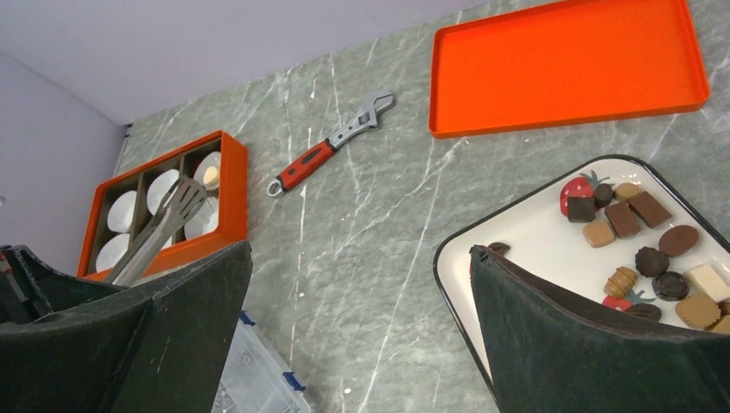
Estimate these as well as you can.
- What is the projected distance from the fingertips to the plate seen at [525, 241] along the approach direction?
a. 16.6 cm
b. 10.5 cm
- a. 16.6 cm
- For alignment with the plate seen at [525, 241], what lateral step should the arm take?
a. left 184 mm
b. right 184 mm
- b. right 184 mm
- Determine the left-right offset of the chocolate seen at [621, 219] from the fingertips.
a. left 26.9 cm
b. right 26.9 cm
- b. right 26.9 cm
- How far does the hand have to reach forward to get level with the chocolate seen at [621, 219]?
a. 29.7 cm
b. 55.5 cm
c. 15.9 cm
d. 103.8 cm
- c. 15.9 cm
